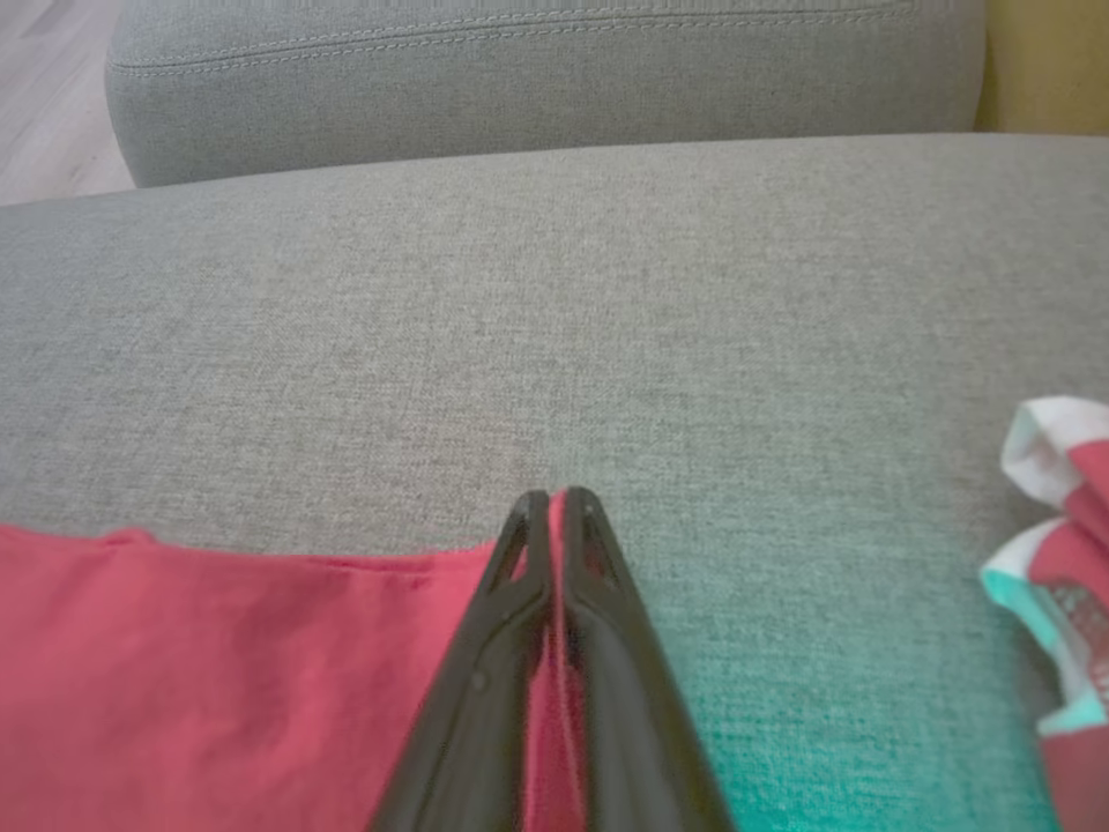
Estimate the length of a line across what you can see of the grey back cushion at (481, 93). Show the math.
Physical size ≈ 51.9 cm
Edges: (106, 93), (977, 93)
Apparent size = 977 - 106 = 871 px
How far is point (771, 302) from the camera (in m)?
0.14
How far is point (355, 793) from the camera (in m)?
0.09
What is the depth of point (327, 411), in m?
0.13
